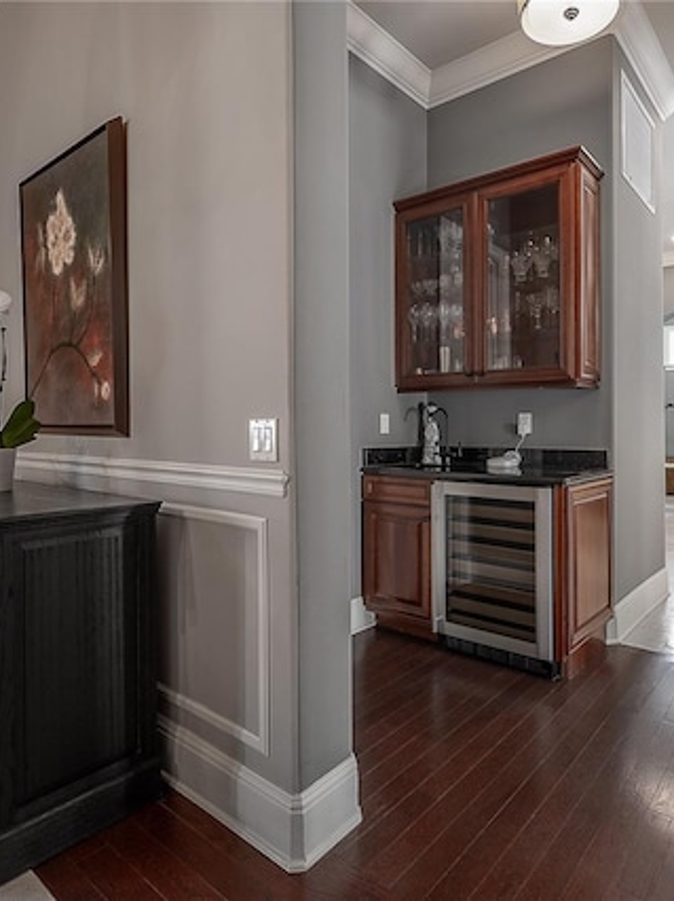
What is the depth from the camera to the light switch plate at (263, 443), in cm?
161.9
